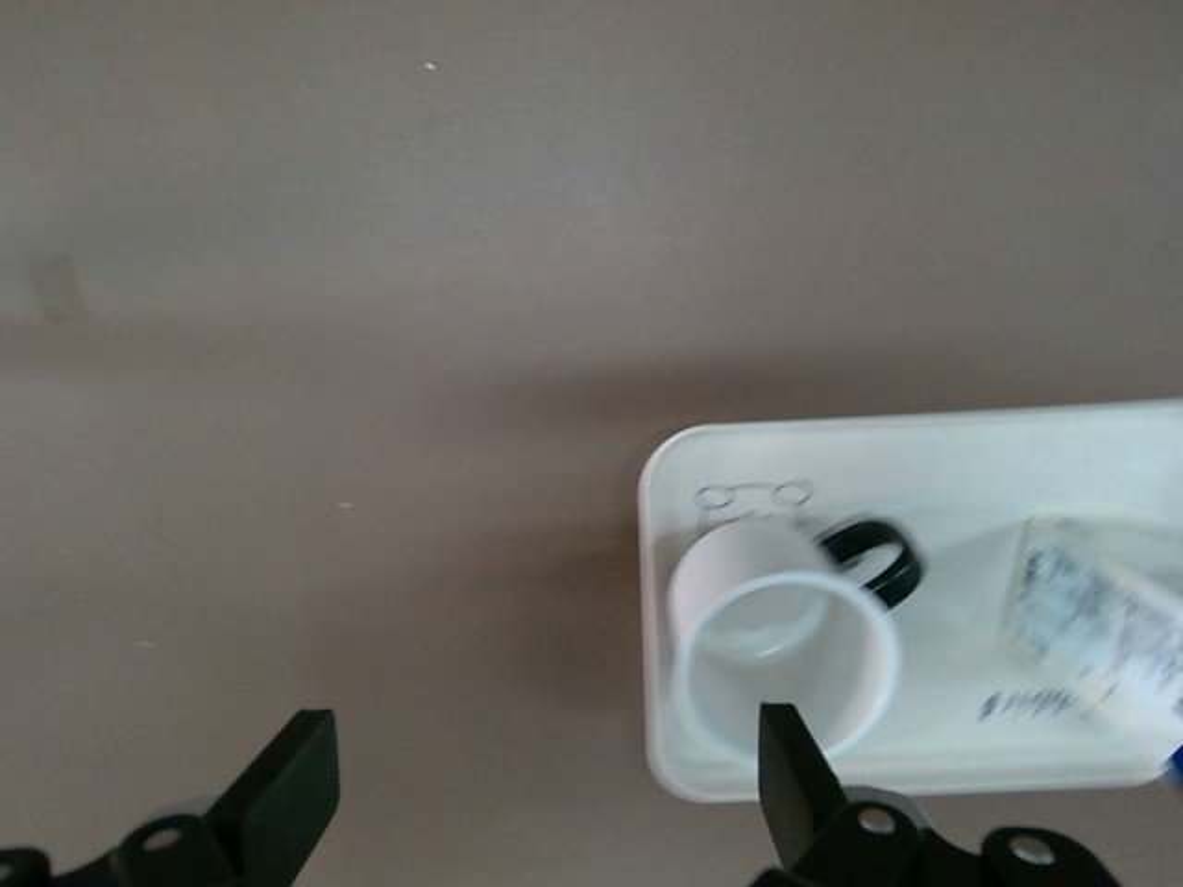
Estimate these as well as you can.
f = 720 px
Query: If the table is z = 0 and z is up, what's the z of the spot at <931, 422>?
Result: 0.000 m
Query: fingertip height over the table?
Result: 0.218 m
